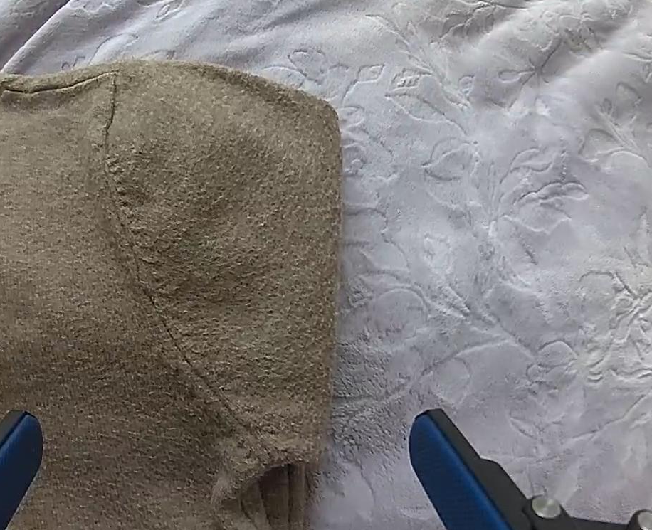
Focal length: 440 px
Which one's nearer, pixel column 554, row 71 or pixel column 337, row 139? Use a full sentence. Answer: Checking pixel column 554, row 71 against pixel column 337, row 139, the one with less depth is pixel column 337, row 139.
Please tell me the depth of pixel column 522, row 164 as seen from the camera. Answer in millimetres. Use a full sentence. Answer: From the lens, pixel column 522, row 164 is about 226 mm away.
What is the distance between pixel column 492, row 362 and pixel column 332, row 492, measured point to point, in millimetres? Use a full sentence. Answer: Pixel column 492, row 362 and pixel column 332, row 492 sit about 98 mm from each other.
